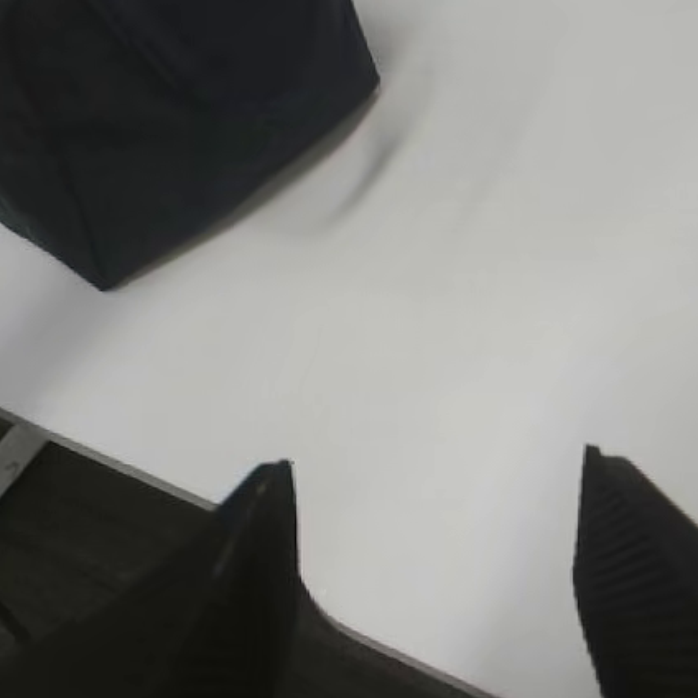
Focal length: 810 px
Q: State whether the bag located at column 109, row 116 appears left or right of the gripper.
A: left
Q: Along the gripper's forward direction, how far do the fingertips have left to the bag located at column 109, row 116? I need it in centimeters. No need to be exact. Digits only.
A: 31
